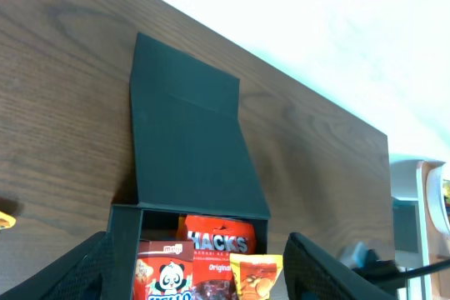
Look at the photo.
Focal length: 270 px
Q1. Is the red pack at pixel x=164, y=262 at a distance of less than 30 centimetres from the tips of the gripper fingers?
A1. Yes.

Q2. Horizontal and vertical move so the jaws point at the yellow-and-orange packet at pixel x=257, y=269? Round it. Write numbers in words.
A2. Right: seven centimetres, then down: twenty-one centimetres.

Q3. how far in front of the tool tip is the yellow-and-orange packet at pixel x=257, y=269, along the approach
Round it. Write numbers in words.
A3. Sixteen centimetres.

